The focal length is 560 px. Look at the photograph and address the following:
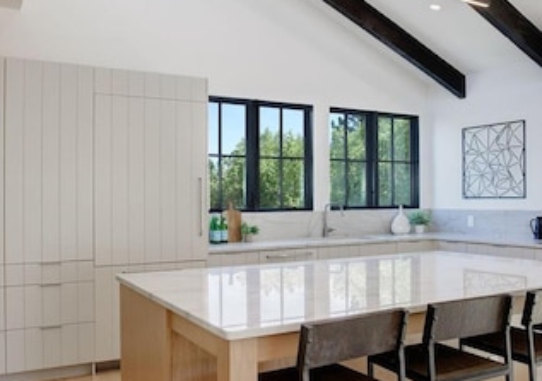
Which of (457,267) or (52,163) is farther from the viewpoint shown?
(52,163)

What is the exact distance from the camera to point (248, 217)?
17.6 feet

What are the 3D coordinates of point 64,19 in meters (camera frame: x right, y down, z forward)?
(-1.67, -1.38, 4.55)

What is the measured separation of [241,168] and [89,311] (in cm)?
205

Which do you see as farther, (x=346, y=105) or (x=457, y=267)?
(x=346, y=105)

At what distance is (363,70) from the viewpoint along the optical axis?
615 cm

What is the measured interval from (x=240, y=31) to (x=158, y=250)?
7.68 ft

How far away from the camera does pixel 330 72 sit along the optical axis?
5942mm

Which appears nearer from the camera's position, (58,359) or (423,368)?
(423,368)

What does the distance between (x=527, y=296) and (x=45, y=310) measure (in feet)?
10.2

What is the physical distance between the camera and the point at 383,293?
2426 millimetres

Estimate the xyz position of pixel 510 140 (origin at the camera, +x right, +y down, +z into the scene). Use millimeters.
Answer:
(2457, -503, 5764)

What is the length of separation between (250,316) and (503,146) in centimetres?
466

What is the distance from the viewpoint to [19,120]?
3.85 meters

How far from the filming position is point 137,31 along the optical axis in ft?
16.0

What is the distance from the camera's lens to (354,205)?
613 cm

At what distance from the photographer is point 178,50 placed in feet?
16.6

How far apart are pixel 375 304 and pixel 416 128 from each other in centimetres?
481

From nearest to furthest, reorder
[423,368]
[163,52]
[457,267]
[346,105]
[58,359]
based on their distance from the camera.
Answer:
[423,368], [457,267], [58,359], [163,52], [346,105]

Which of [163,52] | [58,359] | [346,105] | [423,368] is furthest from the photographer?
[346,105]

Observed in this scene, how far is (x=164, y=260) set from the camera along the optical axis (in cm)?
429

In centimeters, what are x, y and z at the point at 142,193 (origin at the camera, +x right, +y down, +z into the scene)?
(-98, 3, 424)

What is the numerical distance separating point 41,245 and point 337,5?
347cm
